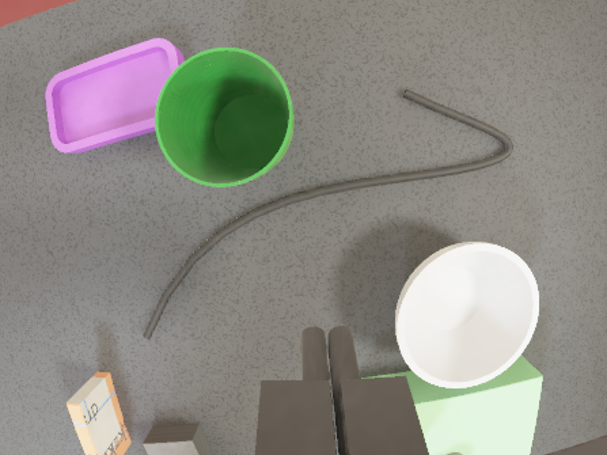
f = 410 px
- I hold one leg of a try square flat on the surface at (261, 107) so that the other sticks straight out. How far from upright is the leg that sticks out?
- about 0 degrees
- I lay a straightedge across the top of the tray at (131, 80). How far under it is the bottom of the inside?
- about 1 cm
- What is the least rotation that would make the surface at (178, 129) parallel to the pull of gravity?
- about 3 degrees
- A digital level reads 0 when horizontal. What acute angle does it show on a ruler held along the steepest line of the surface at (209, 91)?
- about 85 degrees
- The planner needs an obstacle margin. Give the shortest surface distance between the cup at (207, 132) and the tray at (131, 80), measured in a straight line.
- about 2 cm
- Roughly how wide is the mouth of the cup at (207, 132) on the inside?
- about 5 cm
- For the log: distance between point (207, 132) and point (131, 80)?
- about 7 cm
